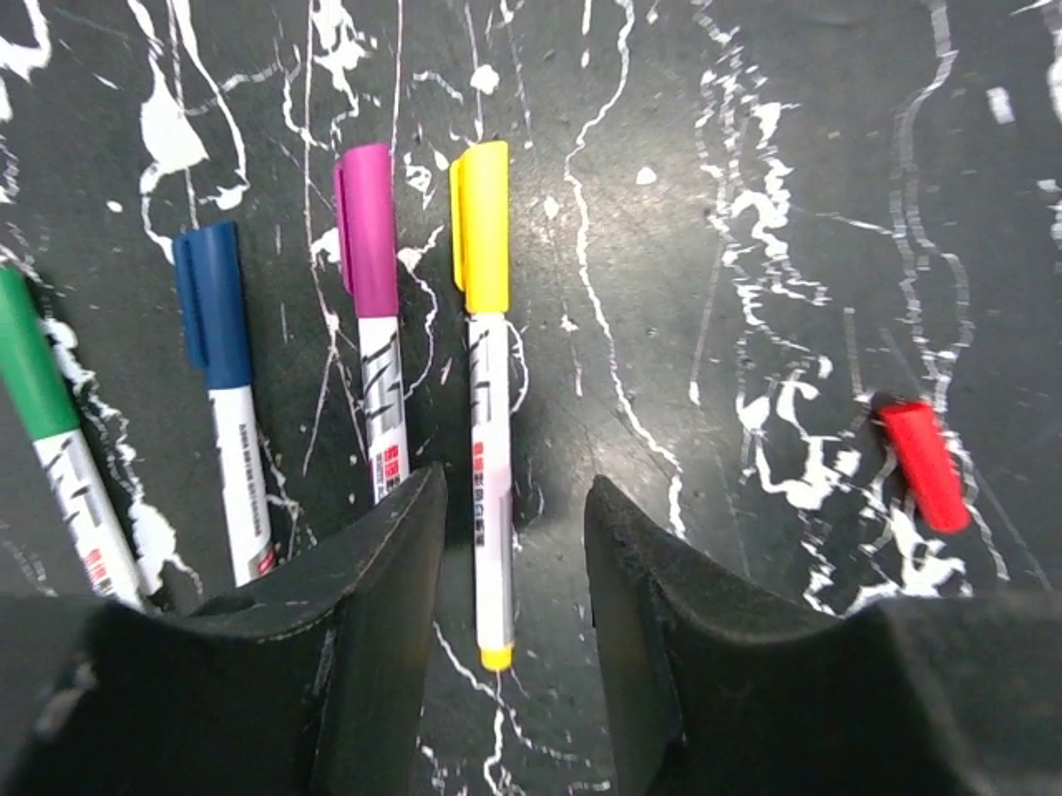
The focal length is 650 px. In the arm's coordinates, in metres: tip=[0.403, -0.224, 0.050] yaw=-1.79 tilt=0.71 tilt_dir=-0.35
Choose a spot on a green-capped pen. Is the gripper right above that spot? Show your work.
Green-capped pen: pixel (42, 402)
Where the gripper would land: (502, 457)
Offset right in the picture ≈ -0.116 m
Offset up in the picture ≈ 0.017 m
Picture right, in the arm's axes = (cos(yaw), sin(yaw)) = (cos(-1.79), sin(-1.79)) = (-0.217, -0.976)
Picture up, in the arm's axes = (-sin(yaw), cos(yaw)) = (0.976, -0.217)
Move = offset right × picture right + offset up × picture up = -0.116 × (-0.217, -0.976) + 0.017 × (0.976, -0.217) = (0.042, 0.110) m
Target = tip + move = (0.403, -0.224) + (0.042, 0.110) = (0.445, -0.114) m
Distance to move = √(0.042² + 0.110²) = 0.118 m
Lined up (within 0.02 m)? 0.118 ≥ 0.02, so no
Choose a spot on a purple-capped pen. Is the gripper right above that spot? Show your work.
Purple-capped pen: pixel (362, 169)
Where the gripper would land: (502, 457)
Offset right in the picture ≈ -0.034 m
Offset up in the picture ≈ 0.072 m
Picture right, in the arm's axes = (cos(yaw), sin(yaw)) = (cos(-1.79), sin(-1.79)) = (-0.217, -0.976)
Picture up, in the arm's axes = (-sin(yaw), cos(yaw)) = (0.976, -0.217)
Move = offset right × picture right + offset up × picture up = -0.034 × (-0.217, -0.976) + 0.072 × (0.976, -0.217) = (0.078, 0.018) m
Target = tip + move = (0.403, -0.224) + (0.078, 0.018) = (0.481, -0.206) m
Distance to move = √(0.078² + 0.018²) = 0.080 m
Lined up (within 0.02 m)? 0.080 ≥ 0.02, so no
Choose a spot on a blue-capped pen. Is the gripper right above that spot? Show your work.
Blue-capped pen: pixel (204, 252)
Where the gripper would land: (502, 457)
Offset right in the picture ≈ -0.072 m
Offset up in the picture ≈ 0.054 m
Picture right, in the arm's axes = (cos(yaw), sin(yaw)) = (cos(-1.79), sin(-1.79)) = (-0.217, -0.976)
Picture up, in the arm's axes = (-sin(yaw), cos(yaw)) = (0.976, -0.217)
Move = offset right × picture right + offset up × picture up = -0.072 × (-0.217, -0.976) + 0.054 × (0.976, -0.217) = (0.068, 0.059) m
Target = tip + move = (0.403, -0.224) + (0.068, 0.059) = (0.471, -0.165) m
Distance to move = √(0.068² + 0.059²) = 0.090 m
Lined up (within 0.02 m)? 0.090 ≥ 0.02, so no
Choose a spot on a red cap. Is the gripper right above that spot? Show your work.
Red cap: pixel (913, 430)
Where the gripper would land: (502, 457)
Offset right in the picture ≈ 0.117 m
Offset up in the picture ≈ 0.005 m
Picture right, in the arm's axes = (cos(yaw), sin(yaw)) = (cos(-1.79), sin(-1.79)) = (-0.217, -0.976)
Picture up, in the arm's axes = (-sin(yaw), cos(yaw)) = (0.976, -0.217)
Move = offset right × picture right + offset up × picture up = 0.117 × (-0.217, -0.976) + 0.005 × (0.976, -0.217) = (-0.021, -0.115) m
Target = tip + move = (0.403, -0.224) + (-0.021, -0.115) = (0.382, -0.339) m
Distance to move = √((-0.021)² + (-0.115)²) = 0.117 m
Lined up (within 0.02 m)? 0.117 ≥ 0.02, so no
